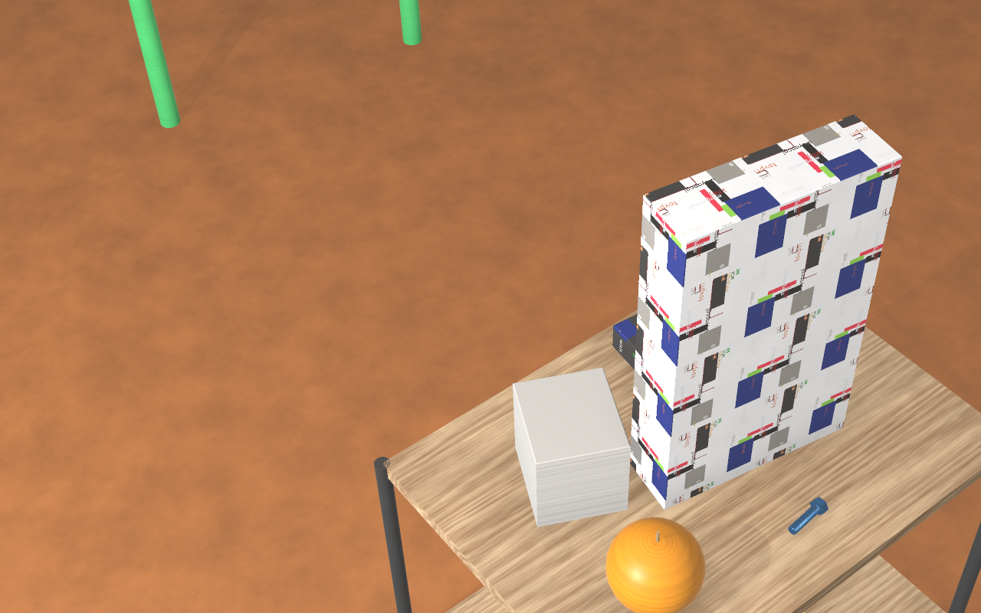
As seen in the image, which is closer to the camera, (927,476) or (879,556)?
(927,476)

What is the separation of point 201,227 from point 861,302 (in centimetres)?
101.1

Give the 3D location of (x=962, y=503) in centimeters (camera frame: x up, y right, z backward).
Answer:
(-20.8, 49.9, -150.2)

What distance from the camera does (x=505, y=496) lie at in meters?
1.171

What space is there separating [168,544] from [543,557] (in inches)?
21.25

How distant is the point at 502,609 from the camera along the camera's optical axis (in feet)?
4.650

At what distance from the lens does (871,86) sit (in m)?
2.001

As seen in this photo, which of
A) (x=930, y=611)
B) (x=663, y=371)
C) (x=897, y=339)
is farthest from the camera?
(x=897, y=339)

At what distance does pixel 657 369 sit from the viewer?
1062mm

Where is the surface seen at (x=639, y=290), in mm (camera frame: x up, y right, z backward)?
(11, 109, -1041)

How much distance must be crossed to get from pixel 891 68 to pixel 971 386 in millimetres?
598

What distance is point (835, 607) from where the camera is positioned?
1405 millimetres

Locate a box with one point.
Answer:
(571, 447)

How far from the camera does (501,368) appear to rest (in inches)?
65.35

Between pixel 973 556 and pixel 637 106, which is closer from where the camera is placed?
pixel 973 556

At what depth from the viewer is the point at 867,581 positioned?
56.06 inches

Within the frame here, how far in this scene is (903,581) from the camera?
142.2 cm

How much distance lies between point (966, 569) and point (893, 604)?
0.106 m
